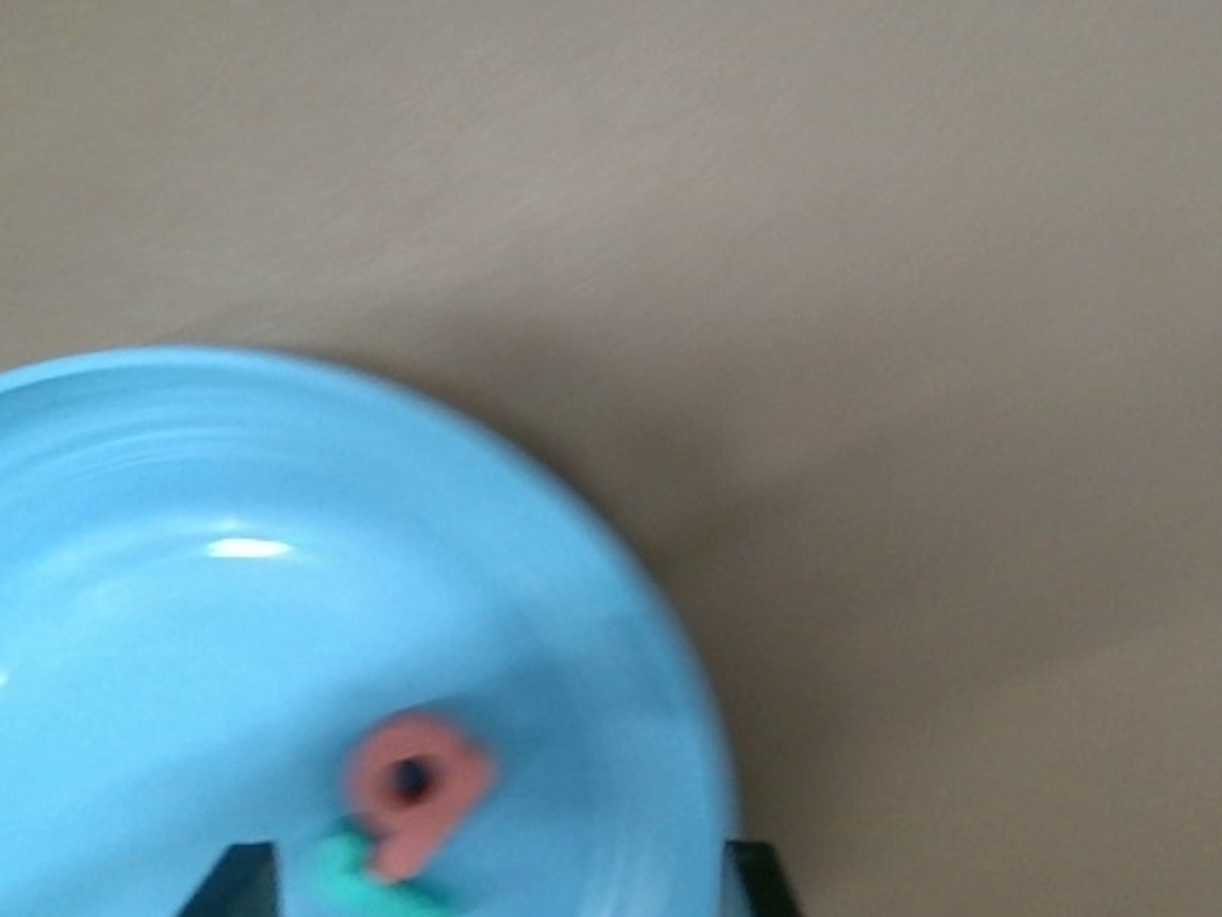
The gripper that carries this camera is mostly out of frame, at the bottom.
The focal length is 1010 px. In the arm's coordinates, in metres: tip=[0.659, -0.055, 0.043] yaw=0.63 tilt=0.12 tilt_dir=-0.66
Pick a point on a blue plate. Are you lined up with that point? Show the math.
Blue plate: at (40, 648)
Going straight down, the gripper lands at: (507, 758)
Offset right in the image ≈ -0.094 m
Offset up in the image ≈ 0.027 m
Image right, in the arm's axes = (cos(yaw), sin(yaw)) = (cos(0.63), sin(0.63)) = (0.808, 0.589)
Image up, in the arm's axes = (-sin(yaw), cos(yaw)) = (-0.589, 0.808)
Move = offset right × image right + offset up × image up = -0.094 × (0.808, 0.589) + 0.027 × (-0.589, 0.808) = (-0.092, -0.034) m
Target = tip + move = (0.659, -0.055) + (-0.092, -0.034) = (0.567, -0.089) m
Distance to move = √((-0.092)² + (-0.034)²) = 0.098 m
Lined up (within 0.02 m)? 0.098 ≥ 0.02, so no
